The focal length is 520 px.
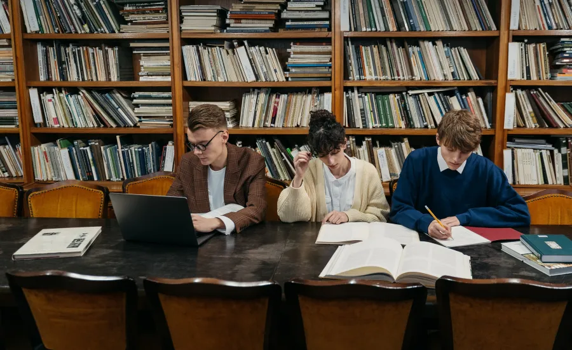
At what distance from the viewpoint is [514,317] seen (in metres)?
1.38

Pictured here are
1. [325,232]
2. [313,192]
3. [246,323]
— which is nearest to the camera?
[246,323]

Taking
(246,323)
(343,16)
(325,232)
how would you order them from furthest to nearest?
(343,16), (325,232), (246,323)

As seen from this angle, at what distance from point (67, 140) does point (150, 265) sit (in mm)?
2358

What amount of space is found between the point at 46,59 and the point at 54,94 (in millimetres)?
258

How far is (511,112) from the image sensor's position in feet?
10.9

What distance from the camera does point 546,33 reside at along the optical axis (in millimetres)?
3244

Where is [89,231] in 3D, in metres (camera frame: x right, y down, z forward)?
(-0.83, 0.24, 2.19)

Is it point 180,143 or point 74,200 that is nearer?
point 74,200

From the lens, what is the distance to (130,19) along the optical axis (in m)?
3.54

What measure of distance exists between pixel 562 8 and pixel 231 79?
2.17 metres

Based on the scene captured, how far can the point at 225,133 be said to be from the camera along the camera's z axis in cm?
247

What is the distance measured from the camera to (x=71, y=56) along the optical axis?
144 inches

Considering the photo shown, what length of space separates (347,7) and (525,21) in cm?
113

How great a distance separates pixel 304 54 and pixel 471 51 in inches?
47.1

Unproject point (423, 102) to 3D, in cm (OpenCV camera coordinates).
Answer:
(92, -48, 346)

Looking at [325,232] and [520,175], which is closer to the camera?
[325,232]

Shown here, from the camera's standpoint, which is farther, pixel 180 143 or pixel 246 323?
pixel 180 143

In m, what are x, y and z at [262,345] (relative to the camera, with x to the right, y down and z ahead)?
(-0.07, 0.49, 1.50)

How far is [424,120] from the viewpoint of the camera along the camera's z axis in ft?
11.4

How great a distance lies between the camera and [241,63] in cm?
352

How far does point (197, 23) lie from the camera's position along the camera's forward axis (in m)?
3.46

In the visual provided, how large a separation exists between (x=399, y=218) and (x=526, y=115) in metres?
1.65
